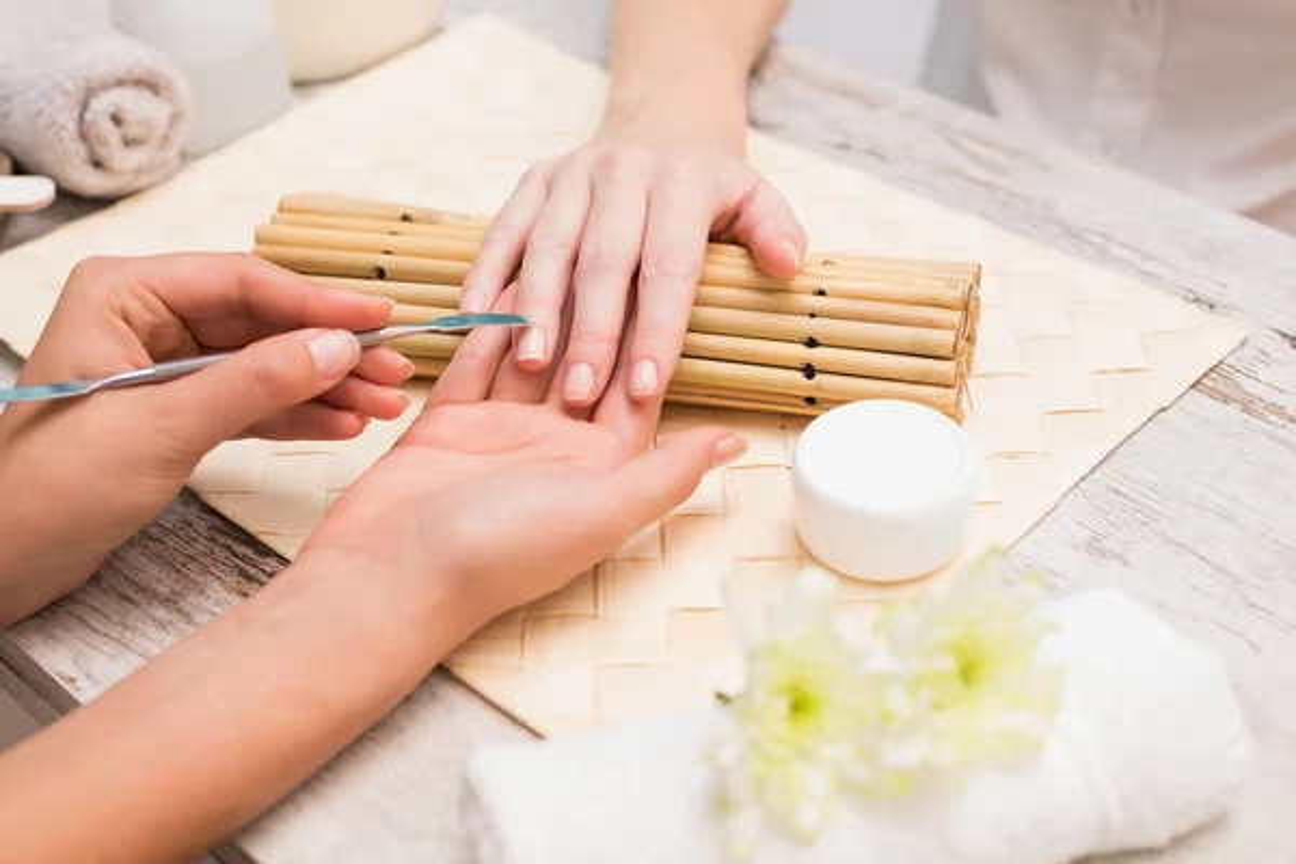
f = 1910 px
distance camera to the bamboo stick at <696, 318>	61 centimetres
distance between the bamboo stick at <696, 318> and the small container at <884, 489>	10 centimetres
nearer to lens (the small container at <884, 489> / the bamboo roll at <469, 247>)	the small container
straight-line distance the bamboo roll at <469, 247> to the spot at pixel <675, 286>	8 centimetres
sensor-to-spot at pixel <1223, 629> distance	55 centimetres
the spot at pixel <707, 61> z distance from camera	73 centimetres
